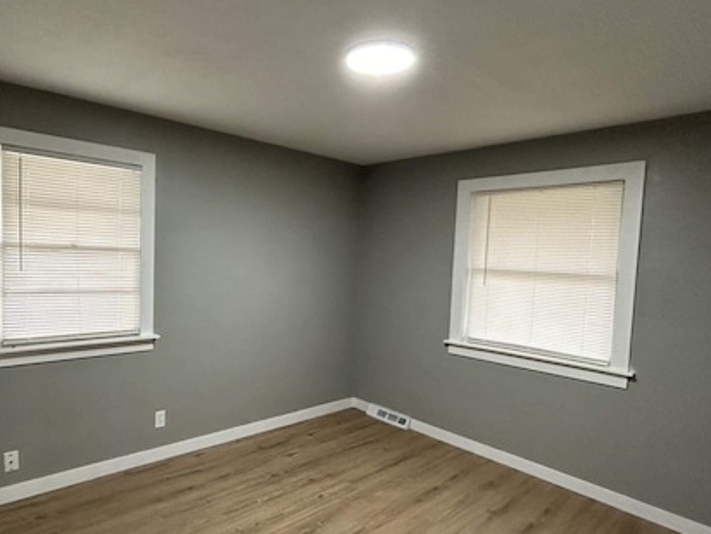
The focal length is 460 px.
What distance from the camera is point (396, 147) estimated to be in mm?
3955

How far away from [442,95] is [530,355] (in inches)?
79.0

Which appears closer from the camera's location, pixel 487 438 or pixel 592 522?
pixel 592 522

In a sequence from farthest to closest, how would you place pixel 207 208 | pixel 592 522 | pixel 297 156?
1. pixel 297 156
2. pixel 207 208
3. pixel 592 522

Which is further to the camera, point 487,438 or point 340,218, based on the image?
point 340,218

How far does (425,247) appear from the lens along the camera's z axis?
4.21 metres

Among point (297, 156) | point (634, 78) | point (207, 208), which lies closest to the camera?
point (634, 78)

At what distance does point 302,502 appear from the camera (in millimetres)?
2846

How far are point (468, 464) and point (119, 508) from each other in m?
2.50

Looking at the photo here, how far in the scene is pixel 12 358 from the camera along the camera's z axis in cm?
249

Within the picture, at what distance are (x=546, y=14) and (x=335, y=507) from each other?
2.75 meters

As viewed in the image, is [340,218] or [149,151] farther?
[340,218]

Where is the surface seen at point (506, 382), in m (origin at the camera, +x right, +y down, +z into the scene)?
(1.14, 0.90, 3.69)

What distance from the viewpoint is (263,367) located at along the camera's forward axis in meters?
3.91

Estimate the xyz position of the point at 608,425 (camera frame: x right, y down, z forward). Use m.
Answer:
(1.64, 1.06, 3.21)

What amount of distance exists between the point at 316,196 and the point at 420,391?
2012 millimetres

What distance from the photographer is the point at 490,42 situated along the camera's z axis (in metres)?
2.04

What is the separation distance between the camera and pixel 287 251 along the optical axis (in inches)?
160

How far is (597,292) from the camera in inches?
131

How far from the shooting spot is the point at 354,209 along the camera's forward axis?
15.3 feet

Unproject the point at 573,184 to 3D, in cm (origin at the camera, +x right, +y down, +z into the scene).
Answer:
(148, -56, 341)

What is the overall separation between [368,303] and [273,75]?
2698 millimetres

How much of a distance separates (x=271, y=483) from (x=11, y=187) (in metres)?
2.47
